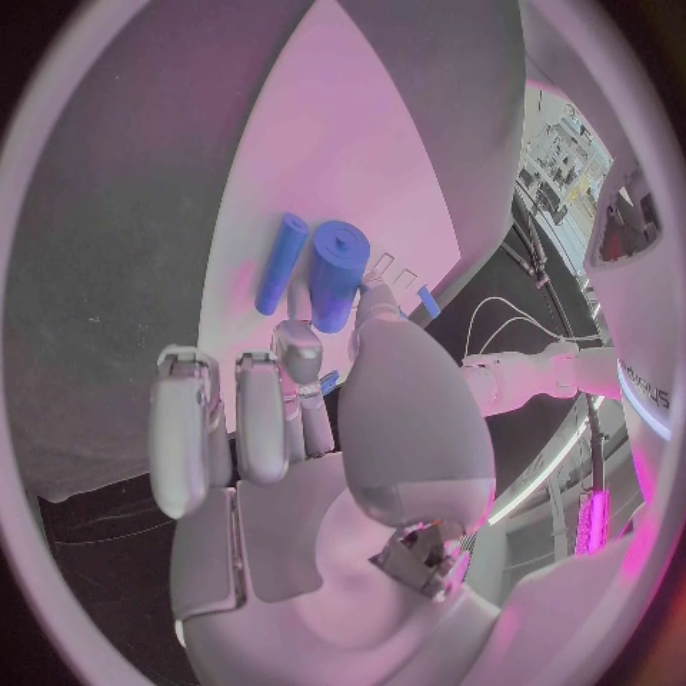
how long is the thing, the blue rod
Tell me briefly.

Somewhere around 5.0 centimetres.

